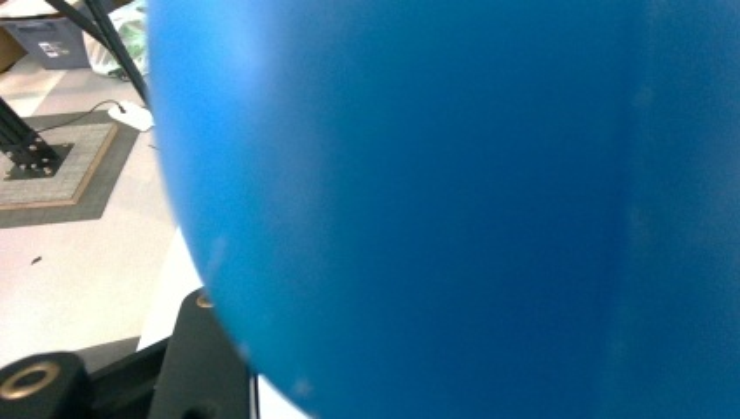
Which one is farther, camera-wise: the spot at [175, 278] or the spot at [194, 334]?
A) the spot at [194, 334]
B) the spot at [175, 278]
=> B) the spot at [175, 278]
Which one is farther, camera-wise: the spot at [41, 395] or the spot at [25, 259]?
A) the spot at [25, 259]
B) the spot at [41, 395]
=> A) the spot at [25, 259]
Which one is farther, camera-wise: the spot at [34, 248] or the spot at [70, 164]?
A) the spot at [70, 164]
B) the spot at [34, 248]
=> A) the spot at [70, 164]
What depth does the camera see the spot at [56, 89] at?
A) 62.8 in
B) 42.1 in
=> A) 62.8 in
Using depth, how far is the spot at [56, 89] from the spot at [70, 164]?
A) 23.0 in
B) 40.1 in
C) 13.2 in
D) 69.7 in
=> A) 23.0 in
Between the spot at [194, 334] and the spot at [25, 259], what's the distance?
A) 104.6 in
B) 25.0 in
C) 51.1 in
=> C) 51.1 in
